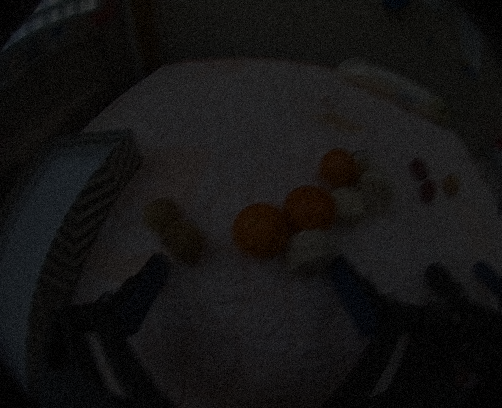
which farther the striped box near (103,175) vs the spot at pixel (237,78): spot at pixel (237,78)
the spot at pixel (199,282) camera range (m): 0.106
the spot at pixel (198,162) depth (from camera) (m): 0.165
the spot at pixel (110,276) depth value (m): 0.104
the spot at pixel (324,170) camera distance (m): 0.139
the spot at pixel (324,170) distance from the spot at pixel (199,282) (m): 0.118
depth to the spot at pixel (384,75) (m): 0.259
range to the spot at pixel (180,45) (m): 0.494
